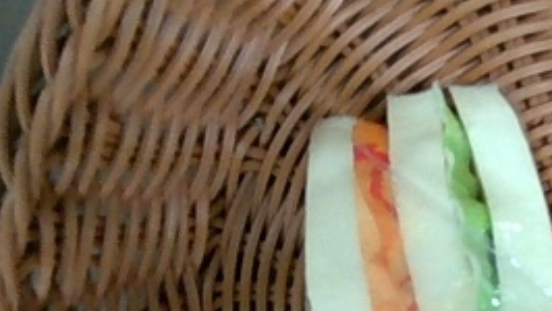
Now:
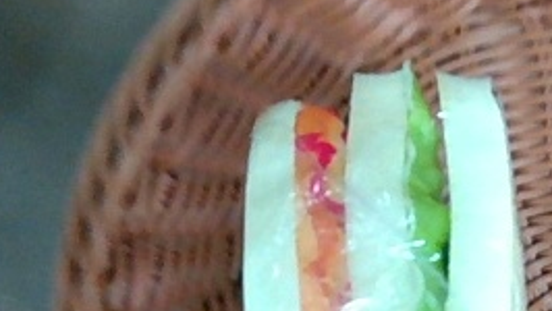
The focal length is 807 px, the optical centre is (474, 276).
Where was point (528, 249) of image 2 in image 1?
out of view
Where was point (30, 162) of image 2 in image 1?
out of view
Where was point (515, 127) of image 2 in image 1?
out of view
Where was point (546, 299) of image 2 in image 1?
out of view
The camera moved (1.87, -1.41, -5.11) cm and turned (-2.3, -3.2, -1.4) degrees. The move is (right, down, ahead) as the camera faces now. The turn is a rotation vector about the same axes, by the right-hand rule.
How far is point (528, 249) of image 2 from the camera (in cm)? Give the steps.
Same point in image 1: out of view, so can't triangulate
Estimated depth ≈ 25.0 cm
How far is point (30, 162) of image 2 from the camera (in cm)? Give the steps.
Same point in image 1: out of view, so can't triangulate
Estimated depth ≈ 27.3 cm
